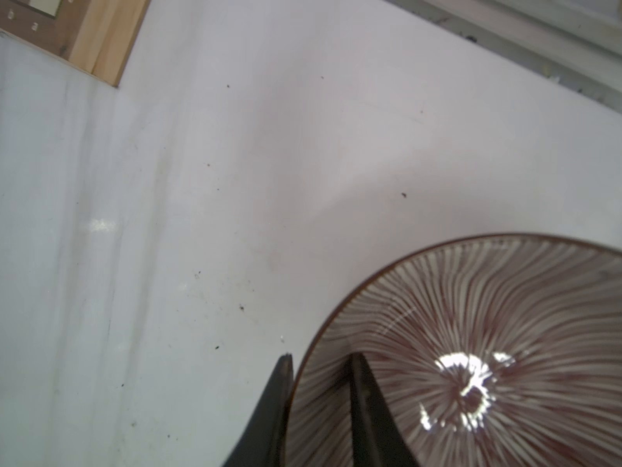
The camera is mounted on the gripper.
(1) Checking: how far is point (177,210) from my camera right now? Measure in centimetres. A rough figure will do. Spell it out.
Solution: Sixteen centimetres
(2) Looking at this photo, would you say point (434,337) is nearer to the camera than point (38,339)? Reply YES or NO.
Solution: YES
(3) Along the viewing direction, how far away is point (141,28)? Measure in centimetres. A rough figure will do. Spell it out.
Solution: Seventeen centimetres
(4) How far into the scene is point (63,143), counting from the camera? Measure in centimetres. A rough figure will do. Spell it out.
Solution: Nineteen centimetres
(5) How much distance separates the camera from point (140,86)? Measure in centimetres. A rough figure will do. Spell it out.
Solution: Seventeen centimetres
